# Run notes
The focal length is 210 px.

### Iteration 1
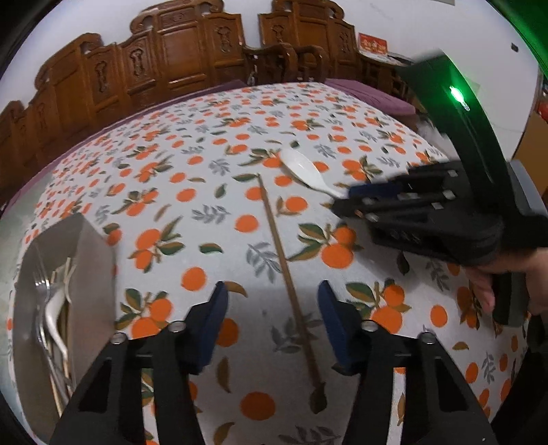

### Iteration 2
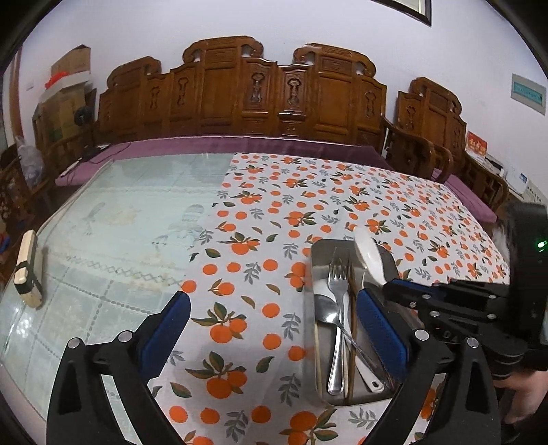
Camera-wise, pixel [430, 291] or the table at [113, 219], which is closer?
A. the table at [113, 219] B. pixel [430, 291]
B
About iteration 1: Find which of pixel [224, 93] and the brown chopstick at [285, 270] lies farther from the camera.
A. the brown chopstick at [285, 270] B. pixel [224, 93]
B
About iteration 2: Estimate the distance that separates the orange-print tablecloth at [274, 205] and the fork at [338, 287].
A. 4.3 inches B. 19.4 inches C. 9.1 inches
C
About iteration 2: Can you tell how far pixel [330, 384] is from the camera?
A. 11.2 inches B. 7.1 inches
B
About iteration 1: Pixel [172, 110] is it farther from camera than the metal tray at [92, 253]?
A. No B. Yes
B
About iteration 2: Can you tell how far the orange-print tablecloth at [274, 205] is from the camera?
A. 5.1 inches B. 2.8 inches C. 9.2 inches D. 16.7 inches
D
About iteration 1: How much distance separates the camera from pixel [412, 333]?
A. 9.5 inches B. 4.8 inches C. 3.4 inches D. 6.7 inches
B
